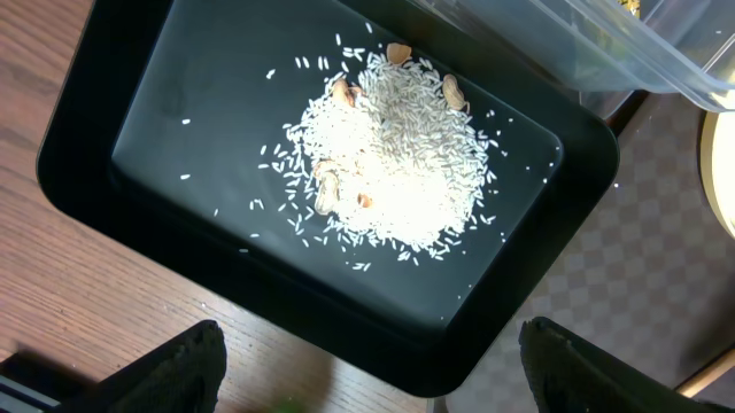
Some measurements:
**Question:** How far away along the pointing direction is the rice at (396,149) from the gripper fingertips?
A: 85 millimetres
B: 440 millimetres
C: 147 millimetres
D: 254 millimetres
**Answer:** C

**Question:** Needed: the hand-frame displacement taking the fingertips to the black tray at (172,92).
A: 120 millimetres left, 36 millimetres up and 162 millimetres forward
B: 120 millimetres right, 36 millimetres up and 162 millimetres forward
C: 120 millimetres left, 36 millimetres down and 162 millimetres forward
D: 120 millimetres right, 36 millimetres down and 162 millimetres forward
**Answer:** A

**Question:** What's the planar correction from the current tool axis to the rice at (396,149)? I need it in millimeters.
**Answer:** 16 millimetres right and 4 millimetres up

